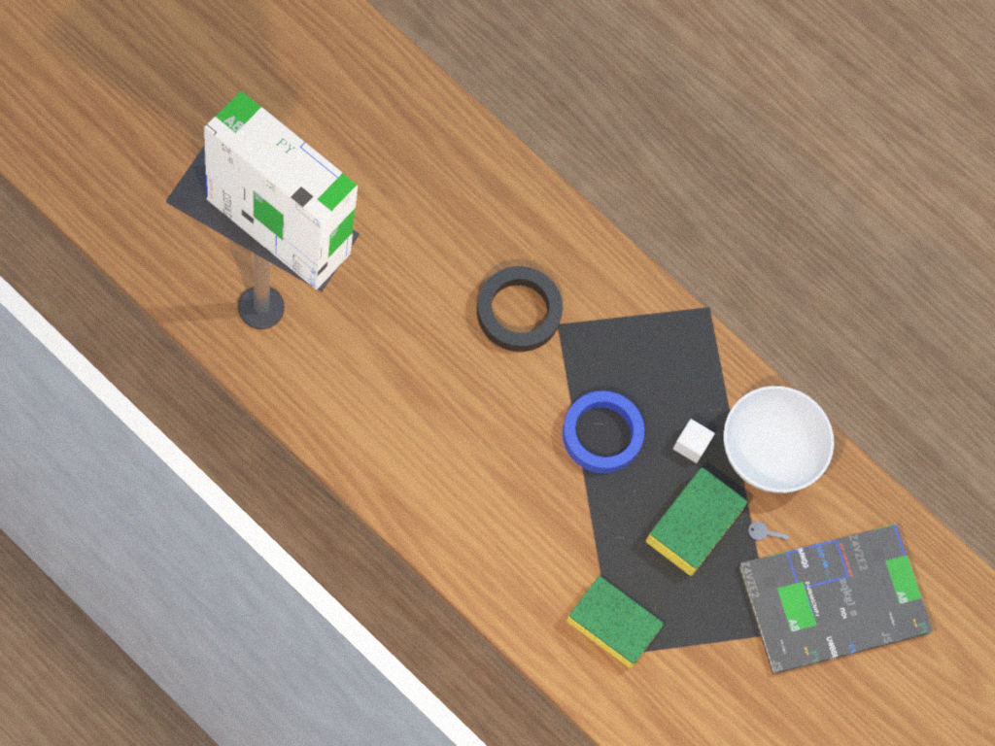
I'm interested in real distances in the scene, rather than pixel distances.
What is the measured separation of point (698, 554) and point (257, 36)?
927 mm

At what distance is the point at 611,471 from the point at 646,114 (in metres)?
1.244

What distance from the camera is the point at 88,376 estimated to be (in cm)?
262.5

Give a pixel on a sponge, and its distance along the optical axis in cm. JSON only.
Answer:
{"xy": [696, 521], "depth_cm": 314.2}

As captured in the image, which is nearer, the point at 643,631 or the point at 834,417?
the point at 643,631

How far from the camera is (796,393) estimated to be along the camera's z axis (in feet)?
10.490

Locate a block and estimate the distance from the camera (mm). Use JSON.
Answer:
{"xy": [693, 441], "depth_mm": 3182}

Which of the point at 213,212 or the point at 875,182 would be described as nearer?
the point at 213,212

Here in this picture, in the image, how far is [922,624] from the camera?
315.4 centimetres

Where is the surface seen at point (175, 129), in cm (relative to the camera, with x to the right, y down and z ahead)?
(-43.0, -32.5, 329.7)

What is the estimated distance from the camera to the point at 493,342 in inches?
127.48

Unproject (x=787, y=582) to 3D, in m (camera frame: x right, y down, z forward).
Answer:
(0.370, 0.267, 3.155)

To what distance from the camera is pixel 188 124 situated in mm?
3301

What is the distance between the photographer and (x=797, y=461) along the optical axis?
10.558ft

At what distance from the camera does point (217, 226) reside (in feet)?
9.605

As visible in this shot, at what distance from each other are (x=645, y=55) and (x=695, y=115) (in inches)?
5.48

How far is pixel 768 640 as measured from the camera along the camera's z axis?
312.7cm

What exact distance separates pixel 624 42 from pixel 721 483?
137.4 centimetres

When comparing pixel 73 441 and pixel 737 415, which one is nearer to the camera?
pixel 73 441
